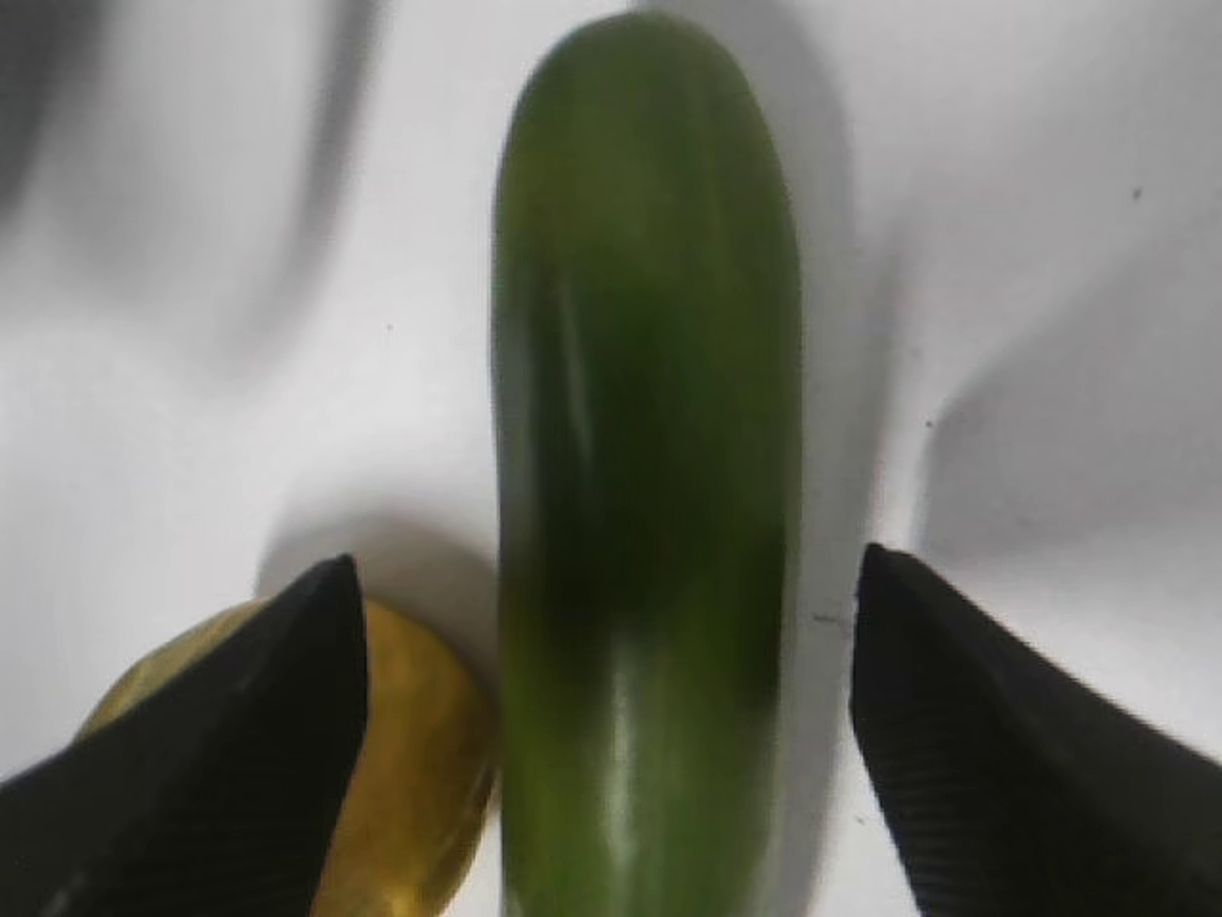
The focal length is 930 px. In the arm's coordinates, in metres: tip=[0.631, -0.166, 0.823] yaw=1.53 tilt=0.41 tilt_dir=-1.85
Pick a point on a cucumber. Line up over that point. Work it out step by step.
Cucumber: at (650, 440)
Spot straight below the gripper: (606, 620)
Gap right in the picture ~ 0.006 m
Gap up in the picture ~ 0.026 m
Picture right, in the arm's axes = (cos(yaw), sin(yaw)) = (cos(1.53), sin(1.53)) = (0.041, 0.999)
Picture up, in the arm's axes = (-sin(yaw), cos(yaw)) = (-0.999, 0.041)
Move = gap right * picture right + gap up * picture up = 0.006 * (0.041, 0.999) + 0.026 * (-0.999, 0.041) = (-0.026, 0.007) m
New position = tip + move = (0.631, -0.166) + (-0.026, 0.007) = (0.605, -0.159) m
Length of the move = sqrt((-0.026)**2 + 0.007**2) = 0.027 m
Already lined up (within 0.02 m)? 0.027 >= 0.02, so no
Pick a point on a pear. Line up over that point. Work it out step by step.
Pear: at (411, 767)
Spot straight below the gripper: (606, 620)
Gap right in the picture ~ -0.033 m
Gap up in the picture ~ -0.033 m
Picture right, in the arm's axes = (cos(yaw), sin(yaw)) = (cos(1.53), sin(1.53)) = (0.041, 0.999)
Picture up, in the arm's axes = (-sin(yaw), cos(yaw)) = (-0.999, 0.041)
Move = gap right * picture right + gap up * picture up = -0.033 * (0.041, 0.999) + (-0.033) * (-0.999, 0.041) = (0.032, -0.034) m
New position = tip + move = (0.631, -0.166) + (0.032, -0.034) = (0.663, -0.200) m
Length of the move = sqrt(0.032**2 + (-0.034)**2) = 0.047 m
Already lined up (within 0.02 m)? 0.047 >= 0.02, so no
